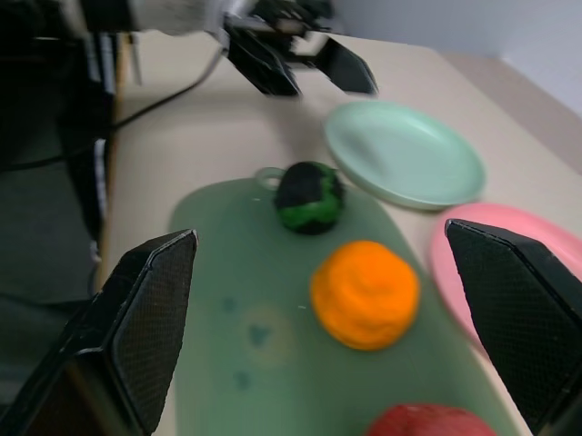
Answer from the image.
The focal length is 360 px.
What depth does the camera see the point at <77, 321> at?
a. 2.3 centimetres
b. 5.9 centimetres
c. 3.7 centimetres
b.
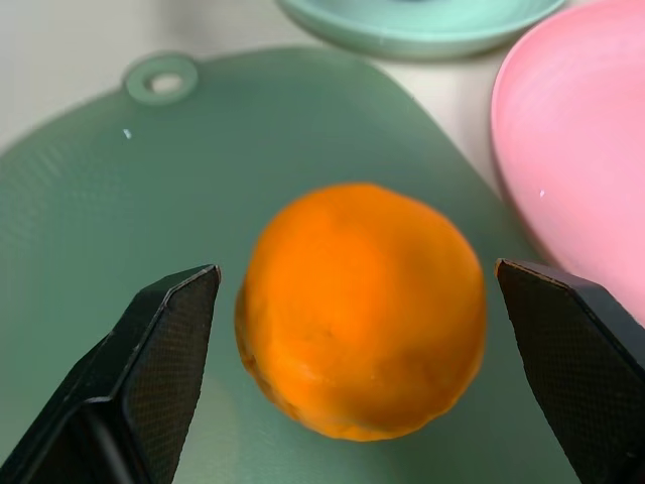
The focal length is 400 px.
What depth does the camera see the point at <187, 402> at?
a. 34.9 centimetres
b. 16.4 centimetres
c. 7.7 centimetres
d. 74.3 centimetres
c.
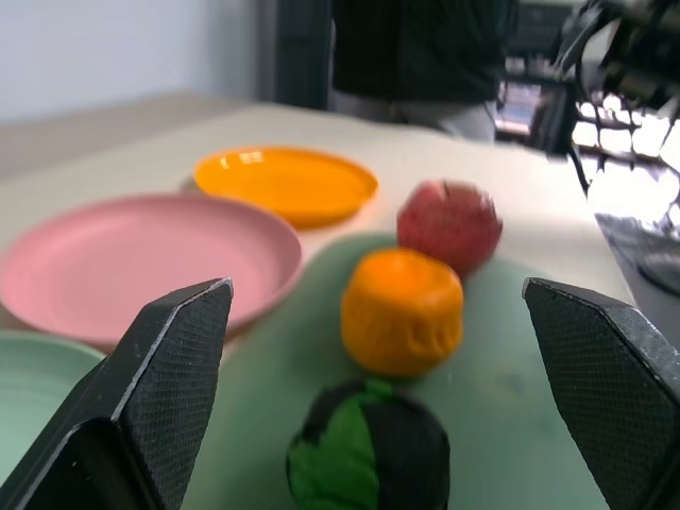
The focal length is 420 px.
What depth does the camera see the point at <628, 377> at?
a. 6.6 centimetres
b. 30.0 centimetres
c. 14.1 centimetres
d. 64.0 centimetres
a.
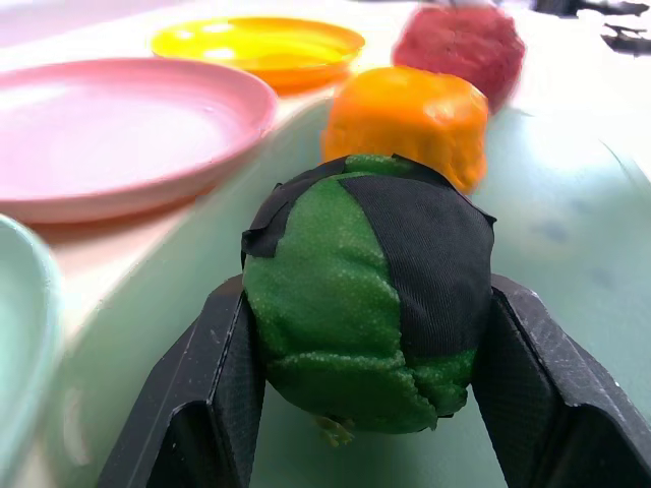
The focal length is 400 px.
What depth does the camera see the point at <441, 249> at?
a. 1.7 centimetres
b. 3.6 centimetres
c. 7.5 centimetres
c.
